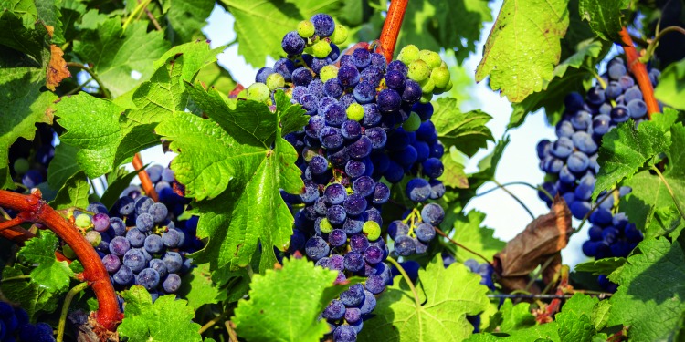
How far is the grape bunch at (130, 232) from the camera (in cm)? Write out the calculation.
Edge pixels: (122, 191), (178, 292)
Physical span ~ 7.6 cm
Span in pixels = sqrt((178 - 122)**2 + (292 - 191)**2) = 115 px
Focal length ~ 1190 px
Depth = focal length * physical span / span in pixels = 1190 * 7.6 / 115 = 78.6 cm
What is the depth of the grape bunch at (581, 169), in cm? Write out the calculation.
Edge pixels: (611, 58), (601, 259)
Physical span ~ 16.3 cm
Span in pixels = sqrt((611 - 601)**2 + (259 - 58)**2) = 201 px
Depth = focal length * physical span / span in pixels = 1190 * 16.3 / 201 = 96.5 cm
